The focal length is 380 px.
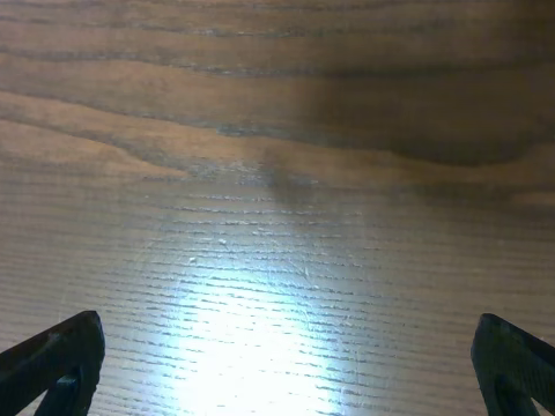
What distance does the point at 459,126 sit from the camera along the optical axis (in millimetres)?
150

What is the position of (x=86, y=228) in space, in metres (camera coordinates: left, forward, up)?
(0.094, 0.187, -0.010)

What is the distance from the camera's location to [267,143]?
0.544 feet

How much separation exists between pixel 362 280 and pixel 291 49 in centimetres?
10.5

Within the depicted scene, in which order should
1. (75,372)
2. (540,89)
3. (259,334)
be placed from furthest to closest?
(259,334), (540,89), (75,372)

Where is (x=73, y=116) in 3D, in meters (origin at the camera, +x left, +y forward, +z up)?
(0.098, 0.182, 0.044)

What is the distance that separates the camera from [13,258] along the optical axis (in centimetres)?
19.6

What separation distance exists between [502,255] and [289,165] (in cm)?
9.6

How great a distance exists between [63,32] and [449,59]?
17.6 centimetres

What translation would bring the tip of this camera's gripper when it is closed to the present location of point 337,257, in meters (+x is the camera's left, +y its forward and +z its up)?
(-0.024, 0.070, 0.013)

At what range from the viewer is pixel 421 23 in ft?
0.49

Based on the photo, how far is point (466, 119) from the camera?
0.15m

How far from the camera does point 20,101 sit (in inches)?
7.36

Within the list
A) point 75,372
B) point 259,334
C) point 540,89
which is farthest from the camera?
point 259,334

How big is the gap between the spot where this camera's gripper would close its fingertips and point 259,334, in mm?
84

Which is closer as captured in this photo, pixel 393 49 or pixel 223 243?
pixel 393 49

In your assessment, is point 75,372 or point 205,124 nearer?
point 75,372

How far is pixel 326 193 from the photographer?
16.3cm

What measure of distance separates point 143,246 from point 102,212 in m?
0.03

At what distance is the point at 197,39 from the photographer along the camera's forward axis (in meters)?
0.17

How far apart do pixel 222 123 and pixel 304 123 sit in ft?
0.12

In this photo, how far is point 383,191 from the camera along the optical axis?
0.16 m

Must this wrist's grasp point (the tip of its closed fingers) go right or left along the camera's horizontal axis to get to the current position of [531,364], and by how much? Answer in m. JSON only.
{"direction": "right", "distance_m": 0.048}

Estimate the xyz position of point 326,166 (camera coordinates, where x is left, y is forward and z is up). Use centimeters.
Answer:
(-2.1, 16.2, 1.8)

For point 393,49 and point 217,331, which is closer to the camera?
point 393,49

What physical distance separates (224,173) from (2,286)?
0.14 metres

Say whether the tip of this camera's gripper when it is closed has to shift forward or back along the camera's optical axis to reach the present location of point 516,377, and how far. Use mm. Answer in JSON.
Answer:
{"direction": "back", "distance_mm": 17}
